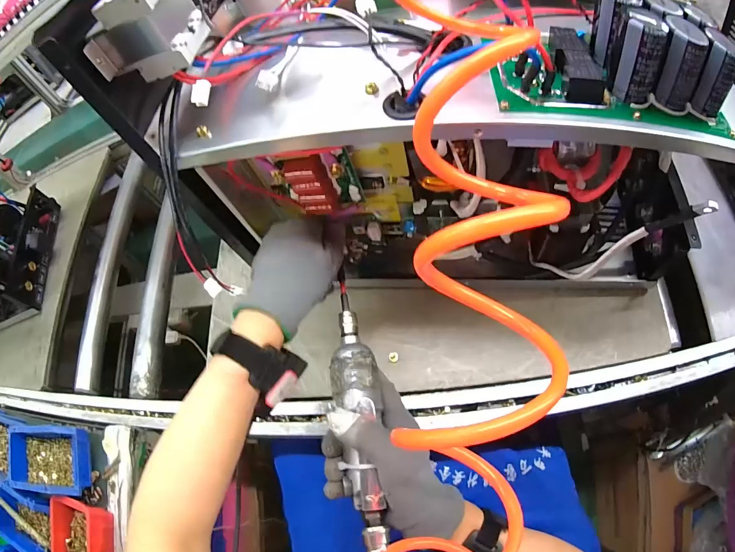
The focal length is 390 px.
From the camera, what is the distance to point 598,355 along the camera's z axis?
0.392 metres

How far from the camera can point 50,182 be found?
74.8 centimetres

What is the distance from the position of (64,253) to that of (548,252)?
86.6 cm

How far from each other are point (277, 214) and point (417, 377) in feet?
0.763

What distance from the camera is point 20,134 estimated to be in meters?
0.999

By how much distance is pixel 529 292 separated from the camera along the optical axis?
0.448 metres

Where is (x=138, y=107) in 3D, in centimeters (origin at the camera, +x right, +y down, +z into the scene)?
(-18.5, -14.3, 26.4)

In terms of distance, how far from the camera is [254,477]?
0.742 metres

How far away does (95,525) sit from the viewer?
12.51 inches

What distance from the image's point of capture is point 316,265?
0.330 meters

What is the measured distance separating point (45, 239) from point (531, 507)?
0.983 metres

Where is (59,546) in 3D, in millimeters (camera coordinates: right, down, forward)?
(-417, 378, 317)

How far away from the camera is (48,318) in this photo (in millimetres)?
581

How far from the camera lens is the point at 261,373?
0.297m

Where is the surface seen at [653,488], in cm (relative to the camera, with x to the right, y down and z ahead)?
(63.5, 43.9, 58.5)
